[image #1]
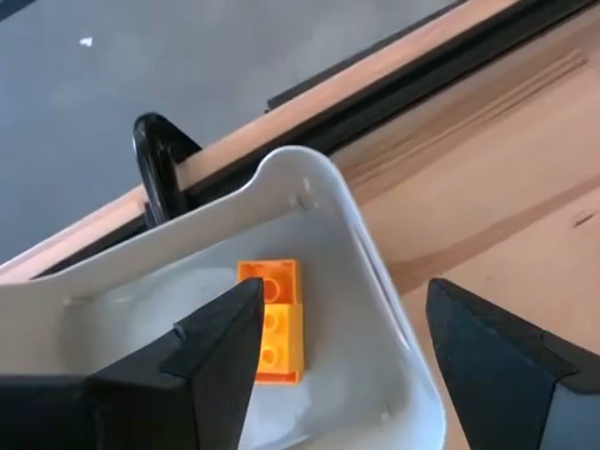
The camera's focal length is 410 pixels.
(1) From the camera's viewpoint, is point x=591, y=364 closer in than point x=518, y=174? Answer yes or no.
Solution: Yes
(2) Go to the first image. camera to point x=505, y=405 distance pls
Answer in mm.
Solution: 71
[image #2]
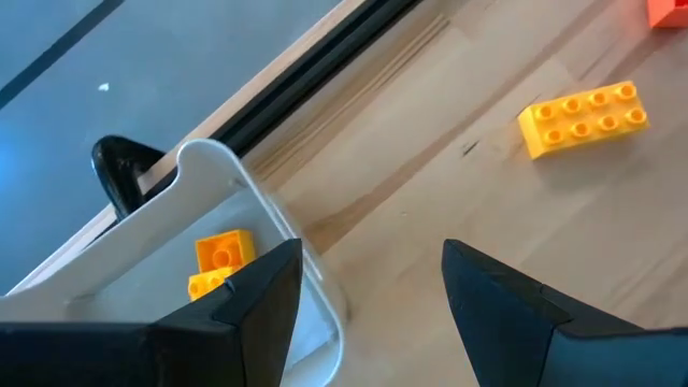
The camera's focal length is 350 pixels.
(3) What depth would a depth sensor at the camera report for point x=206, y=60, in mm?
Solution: 1329
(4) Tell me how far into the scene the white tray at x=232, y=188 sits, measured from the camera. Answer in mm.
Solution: 252
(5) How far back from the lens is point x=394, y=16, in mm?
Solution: 265
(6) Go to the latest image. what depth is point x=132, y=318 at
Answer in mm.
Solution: 257
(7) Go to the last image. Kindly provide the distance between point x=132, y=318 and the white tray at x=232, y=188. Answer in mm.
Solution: 123
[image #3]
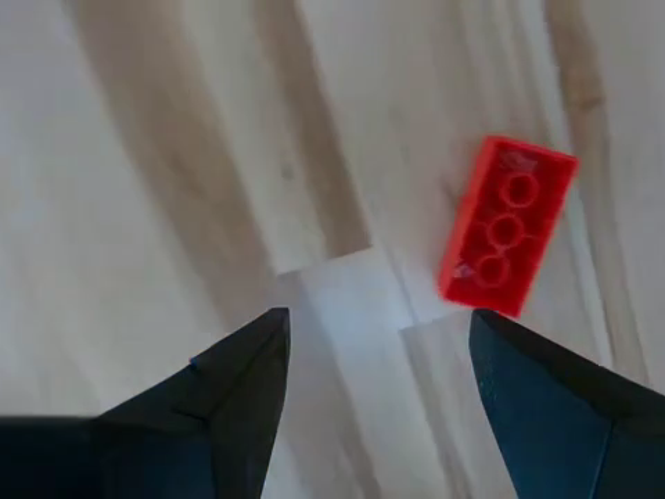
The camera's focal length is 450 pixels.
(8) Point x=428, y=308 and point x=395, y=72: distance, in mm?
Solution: 101
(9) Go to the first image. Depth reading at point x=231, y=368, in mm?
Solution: 76
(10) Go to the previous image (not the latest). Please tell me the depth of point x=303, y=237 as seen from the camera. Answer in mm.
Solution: 248
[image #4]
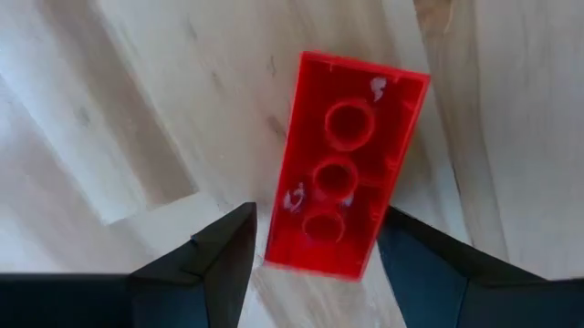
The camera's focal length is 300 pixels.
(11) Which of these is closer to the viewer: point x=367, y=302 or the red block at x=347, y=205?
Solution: red block at x=347, y=205
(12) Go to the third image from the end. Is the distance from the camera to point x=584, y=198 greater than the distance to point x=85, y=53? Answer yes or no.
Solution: No
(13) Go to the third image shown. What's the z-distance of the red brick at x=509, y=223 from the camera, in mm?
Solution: 167
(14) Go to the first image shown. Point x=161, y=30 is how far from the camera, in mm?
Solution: 1362
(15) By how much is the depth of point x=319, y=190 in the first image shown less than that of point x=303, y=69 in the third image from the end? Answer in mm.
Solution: 38
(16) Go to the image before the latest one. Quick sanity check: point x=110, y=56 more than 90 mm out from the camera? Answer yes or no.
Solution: Yes
